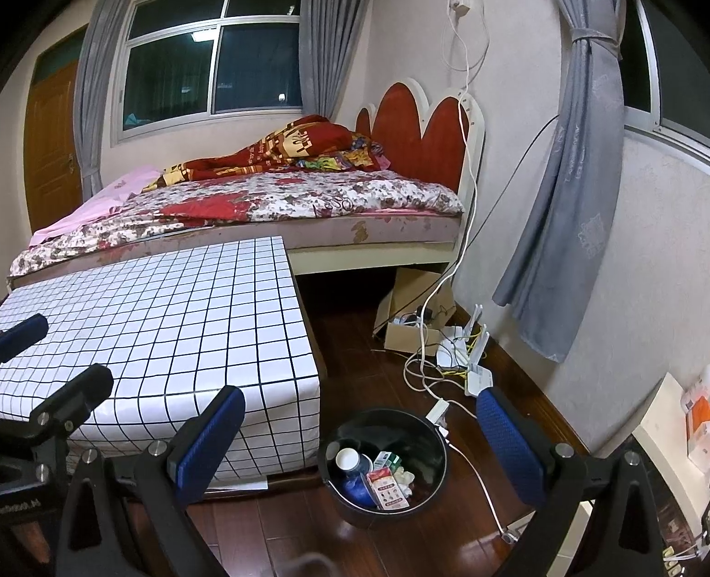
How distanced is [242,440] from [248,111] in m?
2.246

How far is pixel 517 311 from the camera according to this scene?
28.36 inches

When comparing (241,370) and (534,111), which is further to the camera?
(534,111)

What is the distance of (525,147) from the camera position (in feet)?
2.404

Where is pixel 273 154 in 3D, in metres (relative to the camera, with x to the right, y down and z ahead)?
(-0.483, -0.806, 1.499)

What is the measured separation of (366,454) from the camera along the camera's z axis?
589 millimetres

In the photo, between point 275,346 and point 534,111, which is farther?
point 534,111

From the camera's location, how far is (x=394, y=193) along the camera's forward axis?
947 mm

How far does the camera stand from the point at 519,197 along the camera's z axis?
80.7 centimetres

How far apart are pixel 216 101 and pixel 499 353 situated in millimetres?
2467

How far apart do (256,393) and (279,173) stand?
4.313ft

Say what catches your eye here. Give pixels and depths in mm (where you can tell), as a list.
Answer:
- bed (274, 207): 807 mm
- round black trash bin (389, 469): 505 mm
- cardboard box (412, 322)
- paper cup (348, 460): 502 mm
- router (451, 354): 977 mm
- white grid cloth (173, 340): 378 mm

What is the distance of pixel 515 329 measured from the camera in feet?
2.917

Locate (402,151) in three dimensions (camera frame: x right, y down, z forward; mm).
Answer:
(252, -744, 1383)

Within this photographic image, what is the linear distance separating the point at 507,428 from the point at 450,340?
3.357ft

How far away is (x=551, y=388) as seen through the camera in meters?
0.720

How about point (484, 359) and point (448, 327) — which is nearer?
point (484, 359)

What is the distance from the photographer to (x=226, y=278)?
0.556 meters
